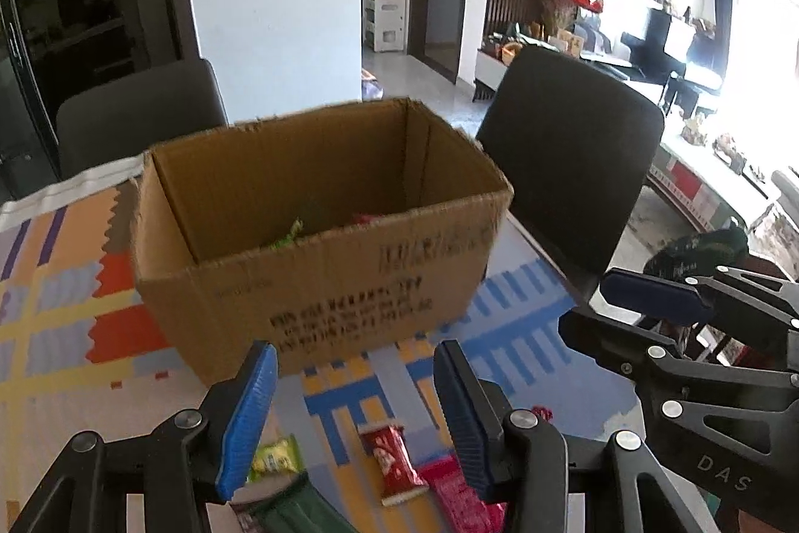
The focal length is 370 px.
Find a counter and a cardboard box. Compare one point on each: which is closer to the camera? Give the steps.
Counter: pixel (57, 327), depth ~ 31.3 cm
Cardboard box: pixel (323, 242), depth ~ 18.8 cm
Compare the depths: 18.8 < 31.3
Answer: cardboard box
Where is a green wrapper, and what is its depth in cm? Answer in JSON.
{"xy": [293, 230], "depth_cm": 35.9}
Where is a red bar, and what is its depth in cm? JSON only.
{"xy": [393, 461], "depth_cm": 22.6}
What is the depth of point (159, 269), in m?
0.215
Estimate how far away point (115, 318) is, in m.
0.326
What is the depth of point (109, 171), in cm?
52.4
